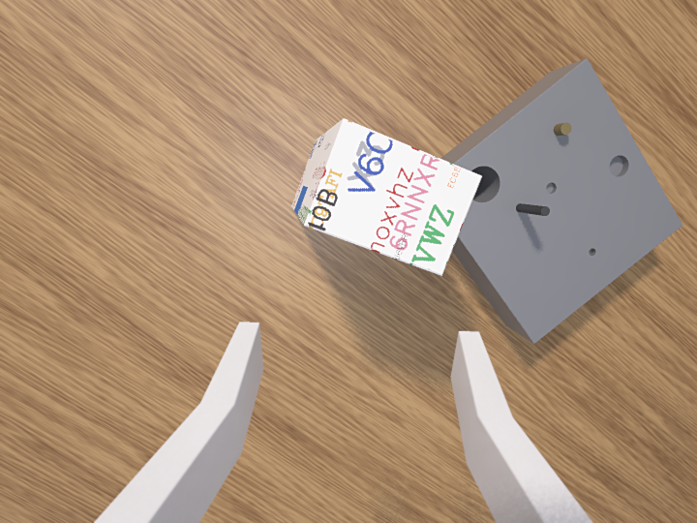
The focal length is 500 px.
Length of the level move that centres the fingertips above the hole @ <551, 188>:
16.0 cm
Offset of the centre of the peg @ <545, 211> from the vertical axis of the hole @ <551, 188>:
2.4 cm
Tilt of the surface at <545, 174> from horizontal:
0°
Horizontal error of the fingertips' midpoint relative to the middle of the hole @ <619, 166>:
20.8 cm
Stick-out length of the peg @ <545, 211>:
3.0 cm
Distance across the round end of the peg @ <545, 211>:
0.6 cm
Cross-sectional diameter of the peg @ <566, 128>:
0.7 cm
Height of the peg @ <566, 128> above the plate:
0.8 cm
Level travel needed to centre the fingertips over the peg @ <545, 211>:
13.7 cm
